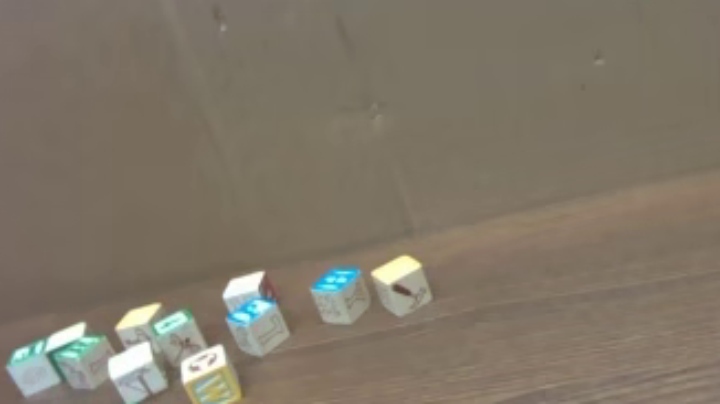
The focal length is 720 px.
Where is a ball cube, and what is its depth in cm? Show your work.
Pixel: (339, 290)
Endpoints: (331, 269), (351, 323)
Span in pixels = sqrt((351 - 331)**2 + (323 - 269)**2) = 58 px
Real span ~ 4.3 cm
Depth = focal length * real span / span in pixels = 720 * 4.3 / 58 = 53.4 cm
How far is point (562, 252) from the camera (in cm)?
54.5
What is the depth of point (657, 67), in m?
0.573
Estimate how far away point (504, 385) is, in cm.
41.8
